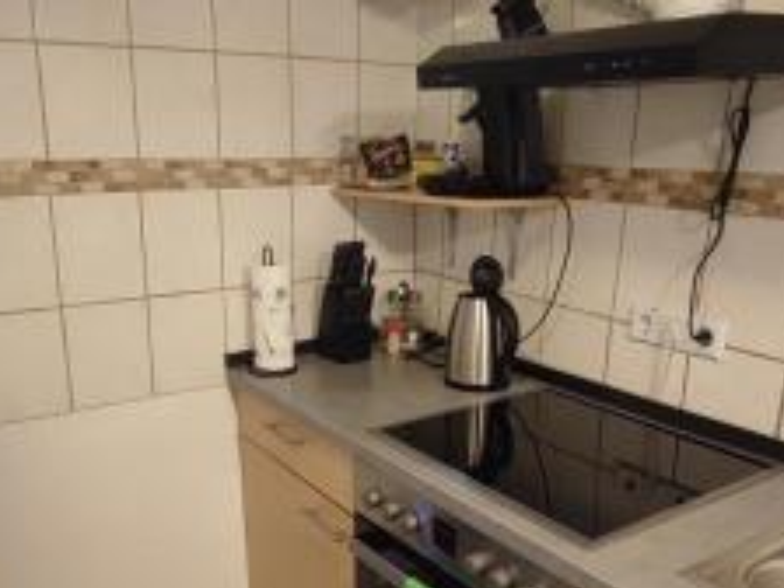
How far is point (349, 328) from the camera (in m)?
1.92
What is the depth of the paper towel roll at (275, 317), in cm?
179.8
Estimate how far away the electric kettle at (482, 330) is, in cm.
169.6
